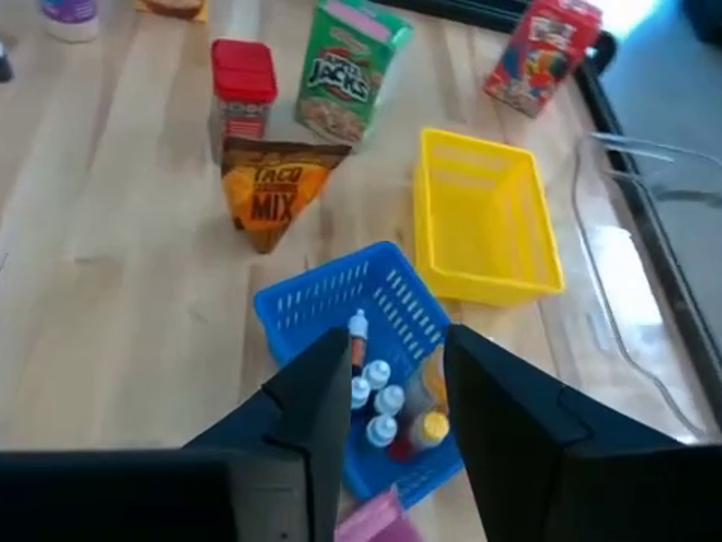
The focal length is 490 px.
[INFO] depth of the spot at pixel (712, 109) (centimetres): 240.6
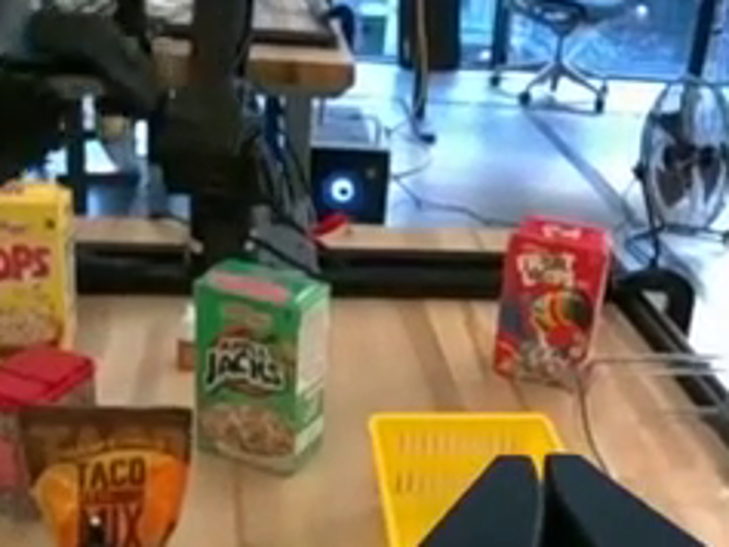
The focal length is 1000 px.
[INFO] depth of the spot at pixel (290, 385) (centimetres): 61.1
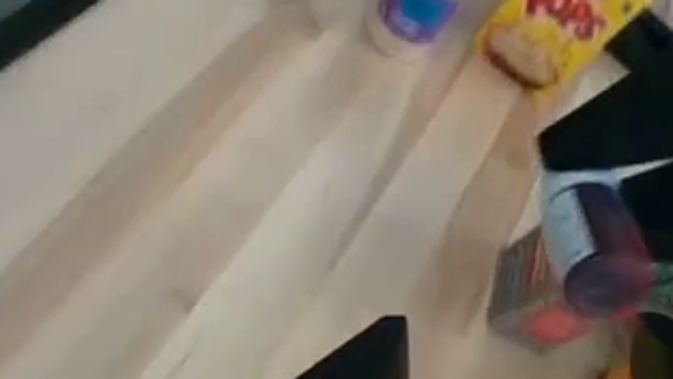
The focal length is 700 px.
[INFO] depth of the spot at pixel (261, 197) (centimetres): 39.6
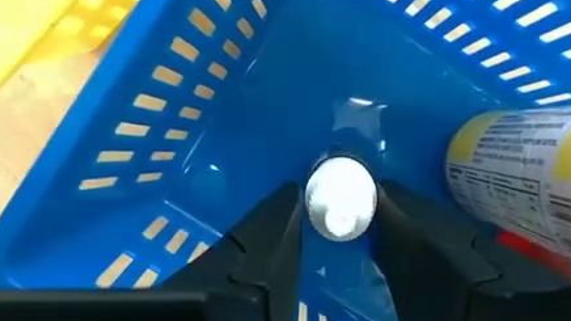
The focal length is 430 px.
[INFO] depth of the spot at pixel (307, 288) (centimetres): 14.2
